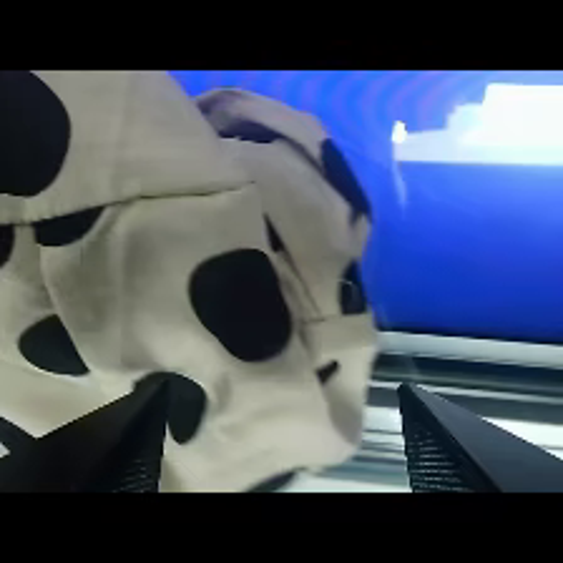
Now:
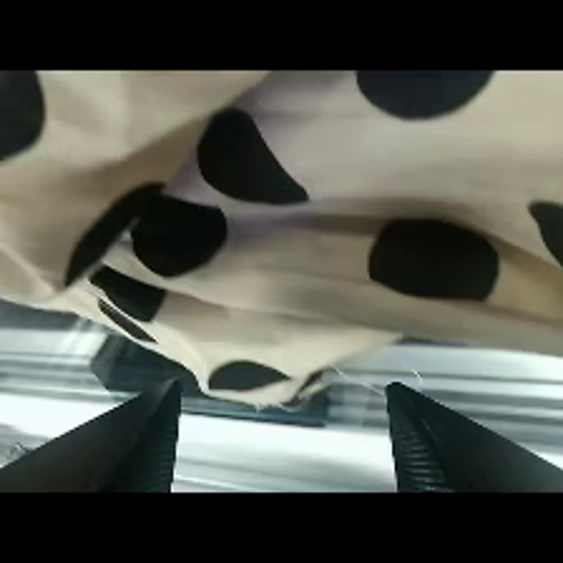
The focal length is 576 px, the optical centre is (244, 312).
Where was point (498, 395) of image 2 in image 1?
hidden
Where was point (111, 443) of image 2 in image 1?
on the gripper
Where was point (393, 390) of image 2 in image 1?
on the gripper
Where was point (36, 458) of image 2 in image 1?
on the gripper
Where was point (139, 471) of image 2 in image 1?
on the gripper
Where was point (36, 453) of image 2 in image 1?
on the gripper
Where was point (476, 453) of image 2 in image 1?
on the gripper
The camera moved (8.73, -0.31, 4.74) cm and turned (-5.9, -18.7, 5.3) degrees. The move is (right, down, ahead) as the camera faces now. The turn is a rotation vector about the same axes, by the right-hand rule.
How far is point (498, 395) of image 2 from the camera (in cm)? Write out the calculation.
Match in image 1: hidden, so can't triangulate
Estimated depth ≈ 19.6 cm
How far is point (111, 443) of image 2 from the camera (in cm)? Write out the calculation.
Match in image 1: it moves with the camera, so can't triangulate
Estimated depth ≈ 11.8 cm
